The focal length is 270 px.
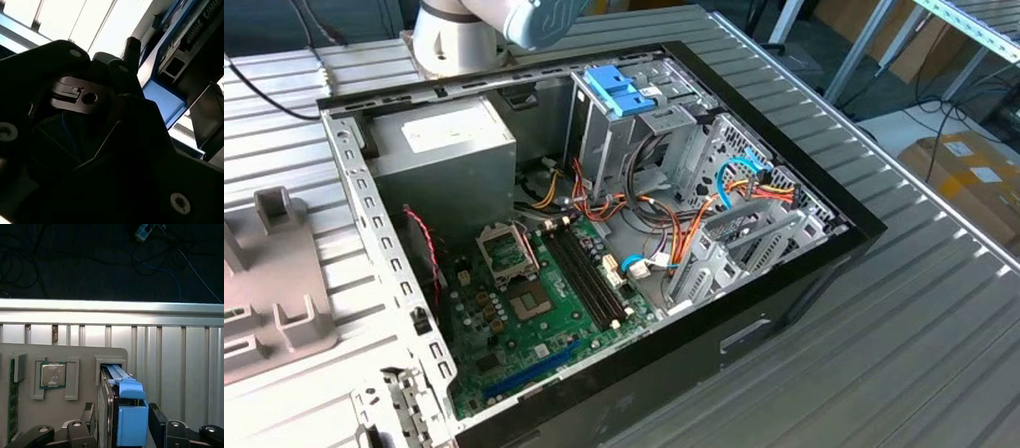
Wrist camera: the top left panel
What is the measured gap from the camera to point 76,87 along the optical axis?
4.05 inches

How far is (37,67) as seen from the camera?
9.2 centimetres

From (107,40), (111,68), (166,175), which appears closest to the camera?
(166,175)

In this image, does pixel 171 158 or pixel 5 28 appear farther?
pixel 5 28

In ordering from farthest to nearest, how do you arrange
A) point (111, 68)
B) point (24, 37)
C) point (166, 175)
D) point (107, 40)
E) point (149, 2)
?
1. point (24, 37)
2. point (107, 40)
3. point (149, 2)
4. point (111, 68)
5. point (166, 175)

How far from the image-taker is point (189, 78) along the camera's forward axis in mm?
115

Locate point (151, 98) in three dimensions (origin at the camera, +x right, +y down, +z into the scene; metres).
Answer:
(0.018, -0.006, 0.121)

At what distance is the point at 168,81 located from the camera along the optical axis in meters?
0.118

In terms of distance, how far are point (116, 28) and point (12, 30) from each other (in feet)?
0.374

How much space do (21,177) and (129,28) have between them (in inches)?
8.72

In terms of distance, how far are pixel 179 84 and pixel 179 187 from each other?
2.40 inches

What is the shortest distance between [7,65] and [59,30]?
0.209 m

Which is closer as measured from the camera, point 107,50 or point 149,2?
point 149,2

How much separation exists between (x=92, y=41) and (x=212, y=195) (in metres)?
0.234

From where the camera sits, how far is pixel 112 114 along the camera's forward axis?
0.325 feet

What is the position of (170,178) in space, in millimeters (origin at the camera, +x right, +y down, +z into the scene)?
(15, 17, 69)

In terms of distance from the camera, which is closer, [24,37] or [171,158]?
[171,158]

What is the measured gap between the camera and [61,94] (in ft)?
0.337

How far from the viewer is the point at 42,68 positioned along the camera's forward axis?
0.092 m

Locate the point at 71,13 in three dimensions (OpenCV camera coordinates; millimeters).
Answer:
(-41, -100, 270)

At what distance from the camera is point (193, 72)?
0.372 feet

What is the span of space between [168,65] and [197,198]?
0.063m

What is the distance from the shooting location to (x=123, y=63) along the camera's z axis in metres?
0.116
